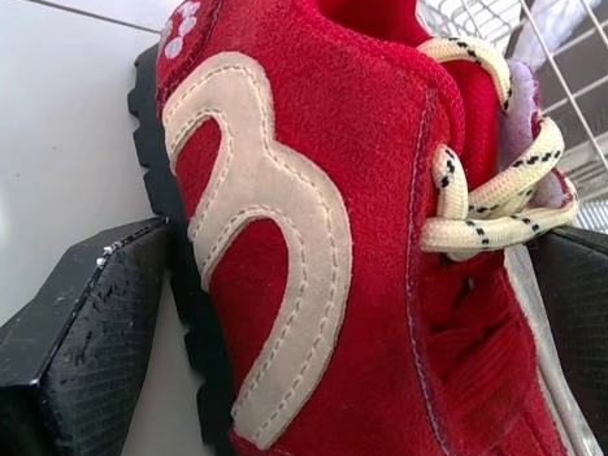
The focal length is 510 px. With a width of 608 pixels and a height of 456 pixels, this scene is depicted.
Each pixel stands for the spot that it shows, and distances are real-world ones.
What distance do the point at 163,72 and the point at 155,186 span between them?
2.6 cm

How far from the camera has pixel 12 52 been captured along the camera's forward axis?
10.7cm

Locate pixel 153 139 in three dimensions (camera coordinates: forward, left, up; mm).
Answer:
(117, 34, 20)

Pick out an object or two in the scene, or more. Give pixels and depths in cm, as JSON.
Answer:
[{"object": "red shoe", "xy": [316, 229], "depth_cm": 7.9}]

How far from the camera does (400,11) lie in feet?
0.33

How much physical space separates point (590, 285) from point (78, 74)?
0.11 metres

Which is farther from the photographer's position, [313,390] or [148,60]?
[148,60]

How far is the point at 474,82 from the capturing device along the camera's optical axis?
85mm

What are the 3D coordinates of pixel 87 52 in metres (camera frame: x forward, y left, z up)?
(0.121, 0.052, 0.042)

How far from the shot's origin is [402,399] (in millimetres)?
76

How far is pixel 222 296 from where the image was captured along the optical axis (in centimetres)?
9.0

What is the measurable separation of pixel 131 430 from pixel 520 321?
71 millimetres

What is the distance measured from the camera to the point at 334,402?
0.256ft

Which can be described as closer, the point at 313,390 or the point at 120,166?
the point at 313,390

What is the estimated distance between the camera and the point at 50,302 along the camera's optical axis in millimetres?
66

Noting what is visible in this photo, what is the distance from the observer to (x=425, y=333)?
0.265 ft

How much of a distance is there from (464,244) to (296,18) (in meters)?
0.04
